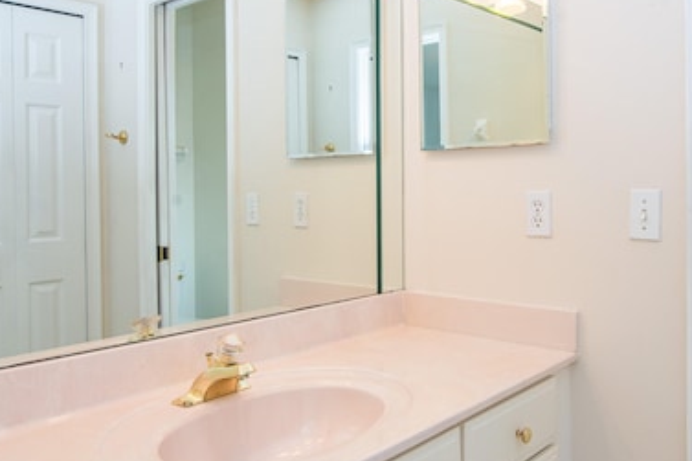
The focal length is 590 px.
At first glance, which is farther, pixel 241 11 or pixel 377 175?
pixel 377 175

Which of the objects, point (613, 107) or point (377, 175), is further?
point (377, 175)

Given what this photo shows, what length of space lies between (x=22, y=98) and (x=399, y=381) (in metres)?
0.87

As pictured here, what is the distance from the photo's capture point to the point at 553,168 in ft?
4.60

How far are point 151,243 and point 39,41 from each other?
0.44m

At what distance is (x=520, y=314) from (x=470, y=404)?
1.51 feet

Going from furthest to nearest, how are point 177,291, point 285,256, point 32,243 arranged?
point 285,256 > point 177,291 > point 32,243

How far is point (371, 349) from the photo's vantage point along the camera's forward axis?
150 centimetres

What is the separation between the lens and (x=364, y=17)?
1.72m

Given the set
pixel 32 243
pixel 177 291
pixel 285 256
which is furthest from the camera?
pixel 285 256

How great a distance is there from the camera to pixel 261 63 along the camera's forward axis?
1547mm

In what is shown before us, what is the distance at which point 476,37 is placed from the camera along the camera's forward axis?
157 centimetres

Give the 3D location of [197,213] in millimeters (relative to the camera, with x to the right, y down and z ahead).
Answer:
(-332, -42, 1417)

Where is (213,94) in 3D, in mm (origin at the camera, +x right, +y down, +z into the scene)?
(-307, -326, 1447)

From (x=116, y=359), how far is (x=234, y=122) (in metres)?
0.59

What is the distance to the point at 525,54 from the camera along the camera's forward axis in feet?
4.69

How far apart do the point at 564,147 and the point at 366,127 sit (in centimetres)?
61

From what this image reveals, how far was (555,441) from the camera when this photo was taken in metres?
1.33

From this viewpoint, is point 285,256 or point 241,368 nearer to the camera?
point 241,368

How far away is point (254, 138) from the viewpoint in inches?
59.9

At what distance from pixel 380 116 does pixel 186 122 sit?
62 centimetres

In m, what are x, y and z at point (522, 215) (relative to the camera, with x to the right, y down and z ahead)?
(0.45, -0.04, 1.47)

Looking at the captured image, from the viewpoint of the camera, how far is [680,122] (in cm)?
118
